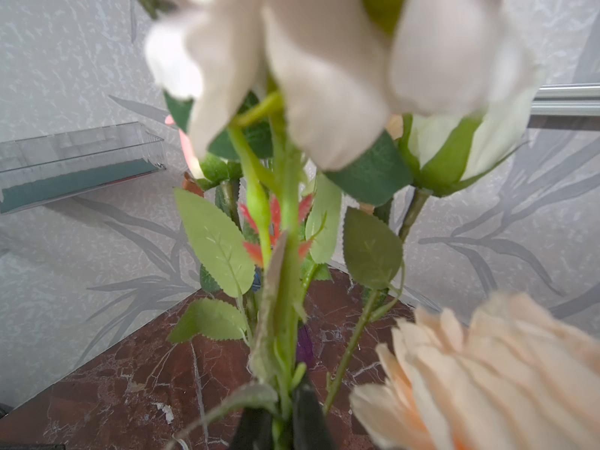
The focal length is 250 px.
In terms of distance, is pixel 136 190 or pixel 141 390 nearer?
pixel 141 390

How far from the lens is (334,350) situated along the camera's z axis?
494mm

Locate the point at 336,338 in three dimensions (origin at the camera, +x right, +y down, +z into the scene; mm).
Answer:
(71, 214, 516)

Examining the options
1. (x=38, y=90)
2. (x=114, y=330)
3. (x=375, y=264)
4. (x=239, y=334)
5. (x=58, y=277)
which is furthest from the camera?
(x=114, y=330)

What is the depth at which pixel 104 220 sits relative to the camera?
50.9cm

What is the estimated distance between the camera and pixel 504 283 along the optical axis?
48.3cm

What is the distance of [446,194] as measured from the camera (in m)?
0.132

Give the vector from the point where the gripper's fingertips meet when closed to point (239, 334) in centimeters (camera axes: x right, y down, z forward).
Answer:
(-3.0, 1.4, 6.4)

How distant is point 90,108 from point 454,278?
0.771m

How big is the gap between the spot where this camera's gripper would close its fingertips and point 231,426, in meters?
0.400

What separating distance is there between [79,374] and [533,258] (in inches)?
33.50

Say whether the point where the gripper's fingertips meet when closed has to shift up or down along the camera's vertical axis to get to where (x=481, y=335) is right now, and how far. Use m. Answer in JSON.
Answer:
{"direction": "up", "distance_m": 0.025}

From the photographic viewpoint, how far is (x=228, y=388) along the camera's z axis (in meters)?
0.439

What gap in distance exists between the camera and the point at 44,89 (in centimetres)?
39.2

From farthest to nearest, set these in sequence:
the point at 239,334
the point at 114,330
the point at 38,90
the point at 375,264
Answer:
the point at 114,330, the point at 38,90, the point at 239,334, the point at 375,264

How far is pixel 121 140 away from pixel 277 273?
22.87 inches

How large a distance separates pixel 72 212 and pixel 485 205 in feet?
2.497

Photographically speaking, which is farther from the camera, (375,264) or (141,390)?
(141,390)

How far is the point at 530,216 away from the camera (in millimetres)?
424

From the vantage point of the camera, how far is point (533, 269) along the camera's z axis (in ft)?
1.468

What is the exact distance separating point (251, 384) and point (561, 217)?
0.511 meters

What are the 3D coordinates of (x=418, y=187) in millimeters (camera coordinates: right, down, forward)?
(58, -17, 133)

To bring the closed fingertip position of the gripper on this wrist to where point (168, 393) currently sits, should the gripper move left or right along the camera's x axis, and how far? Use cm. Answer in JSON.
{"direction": "left", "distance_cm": 22.8}

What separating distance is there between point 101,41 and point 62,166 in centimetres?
22.5

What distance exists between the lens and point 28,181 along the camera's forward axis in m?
0.400

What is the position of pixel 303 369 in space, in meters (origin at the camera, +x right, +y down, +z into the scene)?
(0.001, 0.045, 0.085)

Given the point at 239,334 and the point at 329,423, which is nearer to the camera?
the point at 239,334
